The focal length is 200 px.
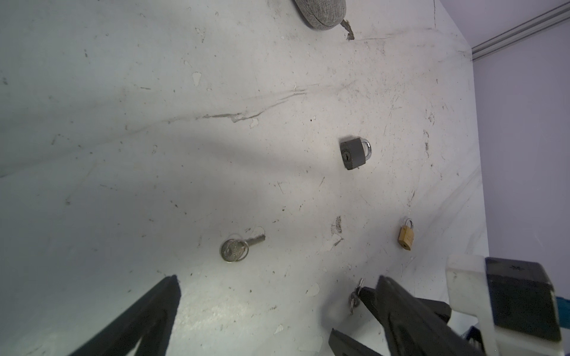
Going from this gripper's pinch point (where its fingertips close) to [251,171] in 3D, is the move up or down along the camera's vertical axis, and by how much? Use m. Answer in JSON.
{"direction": "up", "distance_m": 0.054}

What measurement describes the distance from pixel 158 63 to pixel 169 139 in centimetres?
5.2

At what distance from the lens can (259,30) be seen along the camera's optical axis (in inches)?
7.66

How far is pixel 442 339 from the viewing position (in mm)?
60

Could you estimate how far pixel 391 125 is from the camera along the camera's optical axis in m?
0.316

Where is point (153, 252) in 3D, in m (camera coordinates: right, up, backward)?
(-0.083, -0.047, -0.133)

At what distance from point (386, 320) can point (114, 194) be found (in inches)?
6.39

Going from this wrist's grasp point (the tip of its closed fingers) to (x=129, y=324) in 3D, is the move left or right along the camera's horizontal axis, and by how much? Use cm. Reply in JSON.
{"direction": "left", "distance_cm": 4.9}

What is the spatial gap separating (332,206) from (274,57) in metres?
0.159

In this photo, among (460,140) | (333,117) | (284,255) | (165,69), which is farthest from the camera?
(460,140)

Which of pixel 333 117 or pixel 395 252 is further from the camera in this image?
pixel 395 252

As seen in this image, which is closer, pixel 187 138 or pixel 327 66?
pixel 187 138

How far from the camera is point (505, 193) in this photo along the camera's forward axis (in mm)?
566

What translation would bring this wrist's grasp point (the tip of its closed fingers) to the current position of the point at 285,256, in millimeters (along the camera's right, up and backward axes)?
(6, -20, -93)

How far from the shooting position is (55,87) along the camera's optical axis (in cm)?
11.5

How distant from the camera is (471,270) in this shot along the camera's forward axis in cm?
12.7

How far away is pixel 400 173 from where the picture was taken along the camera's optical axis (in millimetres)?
316

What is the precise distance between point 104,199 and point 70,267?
37 millimetres

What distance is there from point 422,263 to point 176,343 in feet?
1.183

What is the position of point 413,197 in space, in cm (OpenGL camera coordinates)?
(22.3, -3.5, -33.3)

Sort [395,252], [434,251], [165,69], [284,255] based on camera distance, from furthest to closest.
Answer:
1. [434,251]
2. [395,252]
3. [284,255]
4. [165,69]

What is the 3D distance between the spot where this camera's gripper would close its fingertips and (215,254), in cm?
7.7

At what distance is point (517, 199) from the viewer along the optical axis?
21.61 inches

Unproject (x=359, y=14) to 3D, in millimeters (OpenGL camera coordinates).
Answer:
(117, 222, -295)

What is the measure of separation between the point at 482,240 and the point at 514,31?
22.41 inches

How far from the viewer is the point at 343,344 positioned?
0.566 feet

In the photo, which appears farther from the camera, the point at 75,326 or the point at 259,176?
the point at 259,176
